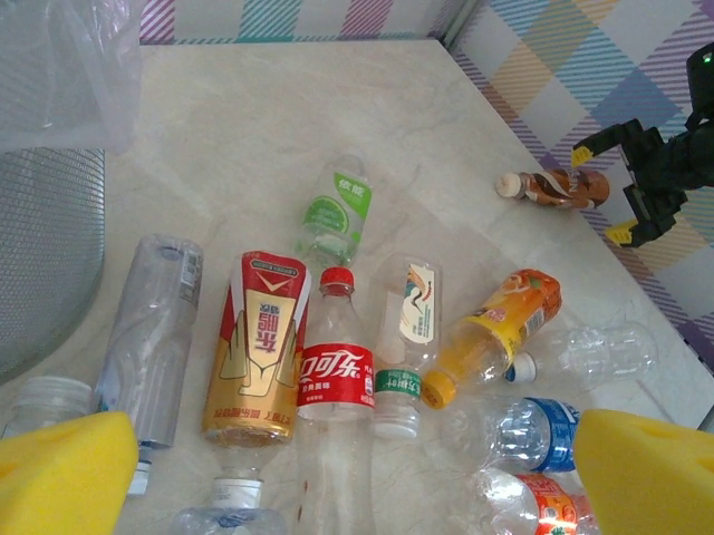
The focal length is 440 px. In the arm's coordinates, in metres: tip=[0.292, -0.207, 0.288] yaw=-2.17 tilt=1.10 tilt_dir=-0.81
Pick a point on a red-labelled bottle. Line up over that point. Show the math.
Red-labelled bottle: at (333, 373)
Spot straight below the gripper: (214, 520)
Gap right in the image ~ 0.069 m
Gap up in the image ~ 0.096 m
Image right, in the arm's axes = (cos(yaw), sin(yaw)) = (cos(-2.17), sin(-2.17)) = (-0.564, -0.826)
Image up, in the arm's axes = (-sin(yaw), cos(yaw)) = (0.826, -0.564)
Move = gap right * image right + gap up * image up = 0.069 * (-0.564, -0.826) + 0.096 * (0.826, -0.564) = (0.040, -0.111) m
New position = tip + move = (0.292, -0.207) + (0.040, -0.111) = (0.332, -0.318) m
Length of the move = sqrt(0.040**2 + (-0.111)**2) = 0.118 m
Lined up before moving (within 0.02 m)? 0.118 >= 0.02, so no
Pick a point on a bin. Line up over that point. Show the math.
Bin: at (45, 256)
Spot straight below the gripper: (214, 520)
Gap right in the image ~ -0.117 m
Gap up in the image ~ 0.113 m
Image right, in the arm's axes = (cos(yaw), sin(yaw)) = (cos(-2.17), sin(-2.17)) = (-0.564, -0.826)
Image up, in the arm's axes = (-sin(yaw), cos(yaw)) = (0.826, -0.564)
Move = gap right * image right + gap up * image up = -0.117 * (-0.564, -0.826) + 0.113 * (0.826, -0.564) = (0.159, 0.033) m
New position = tip + move = (0.292, -0.207) + (0.159, 0.033) = (0.451, -0.174) m
Length of the move = sqrt(0.159**2 + 0.033**2) = 0.162 m
Lined up before moving (within 0.02 m)? 0.162 >= 0.02, so no
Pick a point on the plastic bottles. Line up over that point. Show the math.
Plastic bottles: at (407, 318)
Spot straight below the gripper: (214, 520)
Gap right in the image ~ 0.135 m
Gap up in the image ~ 0.155 m
Image right, in the arm's axes = (cos(yaw), sin(yaw)) = (cos(-2.17), sin(-2.17)) = (-0.564, -0.826)
Image up, in the arm's axes = (-sin(yaw), cos(yaw)) = (0.826, -0.564)
Move = gap right * image right + gap up * image up = 0.135 * (-0.564, -0.826) + 0.155 * (0.826, -0.564) = (0.052, -0.199) m
New position = tip + move = (0.292, -0.207) + (0.052, -0.199) = (0.344, -0.406) m
Length of the move = sqrt(0.052**2 + (-0.199)**2) = 0.206 m
Lined up before moving (within 0.02 m)? 0.206 >= 0.02, so no
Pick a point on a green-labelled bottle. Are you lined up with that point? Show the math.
Green-labelled bottle: at (337, 212)
Spot straight below the gripper: (214, 520)
Gap right in the image ~ 0.068 m
Gap up in the image ~ 0.251 m
Image right, in the arm's axes = (cos(yaw), sin(yaw)) = (cos(-2.17), sin(-2.17)) = (-0.564, -0.826)
Image up, in the arm's axes = (-sin(yaw), cos(yaw)) = (0.826, -0.564)
Move = gap right * image right + gap up * image up = 0.068 * (-0.564, -0.826) + 0.251 * (0.826, -0.564) = (0.169, -0.198) m
New position = tip + move = (0.292, -0.207) + (0.169, -0.198) = (0.461, -0.405) m
Length of the move = sqrt(0.169**2 + (-0.198)**2) = 0.260 m
Lined up (within 0.02 m)? 0.260 >= 0.02, so no
